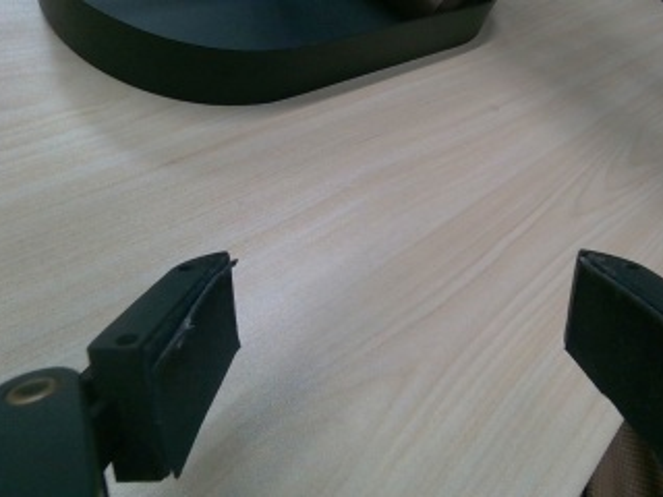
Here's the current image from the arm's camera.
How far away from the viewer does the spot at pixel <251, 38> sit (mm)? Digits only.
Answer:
241
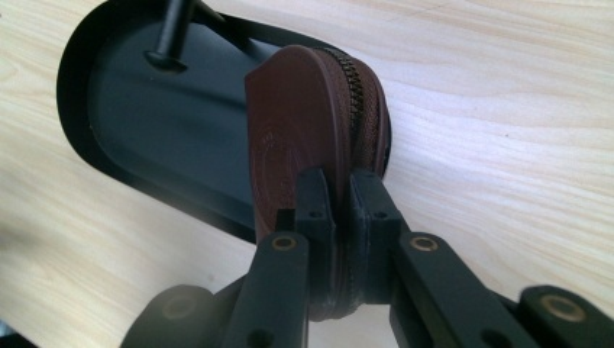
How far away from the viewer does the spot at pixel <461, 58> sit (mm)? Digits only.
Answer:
218
